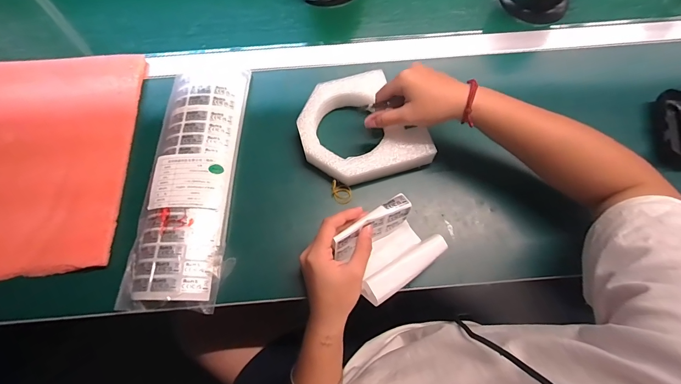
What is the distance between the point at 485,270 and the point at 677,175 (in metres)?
0.322

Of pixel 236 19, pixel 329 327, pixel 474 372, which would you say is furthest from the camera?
pixel 236 19

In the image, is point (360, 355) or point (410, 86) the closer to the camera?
point (410, 86)

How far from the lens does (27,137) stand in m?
0.455

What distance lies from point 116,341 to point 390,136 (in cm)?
133.7

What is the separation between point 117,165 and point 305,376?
0.370 m

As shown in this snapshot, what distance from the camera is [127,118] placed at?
0.477 m

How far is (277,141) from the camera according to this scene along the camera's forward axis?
47.8 centimetres

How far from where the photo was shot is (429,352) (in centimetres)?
35.6

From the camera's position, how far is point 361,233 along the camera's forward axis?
0.365 meters

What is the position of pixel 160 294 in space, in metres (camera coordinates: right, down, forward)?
(-0.206, 0.117, 0.375)

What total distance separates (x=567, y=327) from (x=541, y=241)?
0.577ft

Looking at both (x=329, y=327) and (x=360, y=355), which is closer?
(x=329, y=327)

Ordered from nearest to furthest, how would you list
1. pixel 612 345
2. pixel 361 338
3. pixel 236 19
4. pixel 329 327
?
1. pixel 612 345
2. pixel 329 327
3. pixel 236 19
4. pixel 361 338

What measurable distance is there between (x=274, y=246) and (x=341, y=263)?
0.380ft

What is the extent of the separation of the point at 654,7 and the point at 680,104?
409 millimetres

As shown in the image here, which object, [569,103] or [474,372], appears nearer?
[474,372]

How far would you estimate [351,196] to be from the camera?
0.443 meters

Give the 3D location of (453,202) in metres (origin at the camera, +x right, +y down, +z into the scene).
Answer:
(0.153, 0.014, 0.441)

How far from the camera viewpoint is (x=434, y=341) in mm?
365

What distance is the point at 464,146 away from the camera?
1.570 ft

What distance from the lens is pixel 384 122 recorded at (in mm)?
405

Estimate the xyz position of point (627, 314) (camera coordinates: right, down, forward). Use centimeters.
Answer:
(20.7, 8.8, 23.7)
